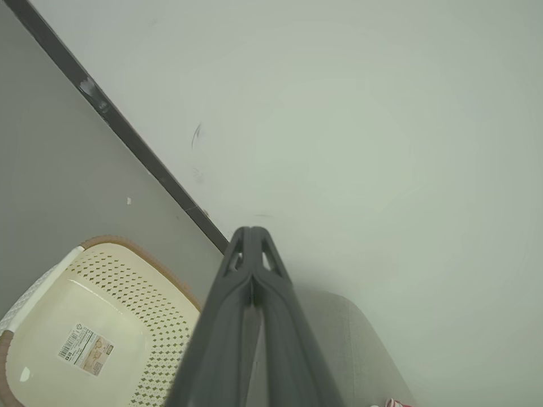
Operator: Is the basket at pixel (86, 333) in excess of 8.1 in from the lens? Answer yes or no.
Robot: yes
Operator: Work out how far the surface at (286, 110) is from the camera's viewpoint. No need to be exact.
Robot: roughly 21 in
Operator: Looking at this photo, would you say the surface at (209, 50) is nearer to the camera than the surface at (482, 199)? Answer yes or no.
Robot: yes
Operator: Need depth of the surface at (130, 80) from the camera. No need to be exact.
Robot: roughly 21 in
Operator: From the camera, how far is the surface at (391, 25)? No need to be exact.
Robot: roughly 16 in
